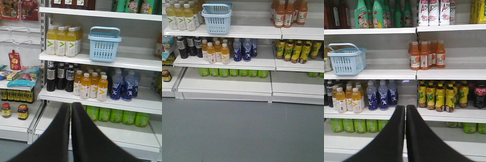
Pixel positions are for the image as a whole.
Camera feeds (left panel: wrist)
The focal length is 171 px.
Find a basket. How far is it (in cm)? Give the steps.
Position in the image: (104, 44)
Edge pixels: (90, 43), (118, 45)
Size in the image = √((118 - 90)² + (45 - 43)²) = 28 px
True size ≈ 16.4 cm
Distance from the camera = focal length · true size / size in the image = 171 · 16.4 / 28 = 100.2 cm
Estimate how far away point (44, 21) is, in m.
1.391
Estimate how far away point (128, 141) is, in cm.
119.6
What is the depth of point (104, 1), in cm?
127.0
